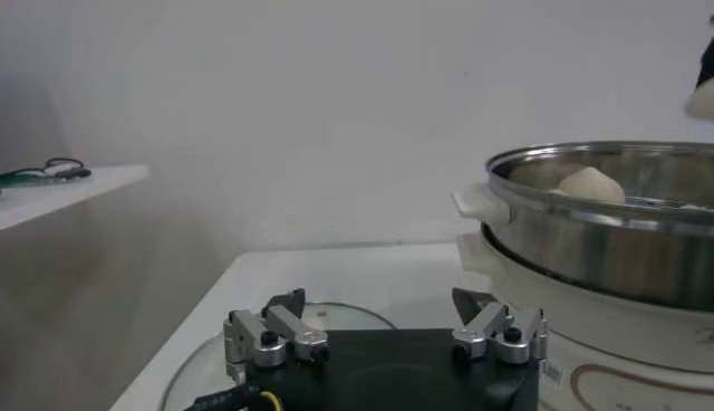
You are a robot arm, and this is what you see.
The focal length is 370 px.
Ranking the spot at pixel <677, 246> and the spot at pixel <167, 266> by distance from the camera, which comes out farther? The spot at pixel <167, 266>.
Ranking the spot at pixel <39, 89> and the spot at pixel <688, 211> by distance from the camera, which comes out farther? The spot at pixel <39, 89>.
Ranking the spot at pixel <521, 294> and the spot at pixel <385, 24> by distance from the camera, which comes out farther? The spot at pixel <385, 24>.
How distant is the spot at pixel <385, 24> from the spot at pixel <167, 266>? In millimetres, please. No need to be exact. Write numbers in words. Six hundred sixty-five millimetres.
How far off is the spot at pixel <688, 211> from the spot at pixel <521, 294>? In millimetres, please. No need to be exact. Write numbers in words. One hundred forty-seven millimetres.
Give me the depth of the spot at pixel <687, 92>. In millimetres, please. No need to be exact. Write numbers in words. Six hundred forty-seven millimetres.
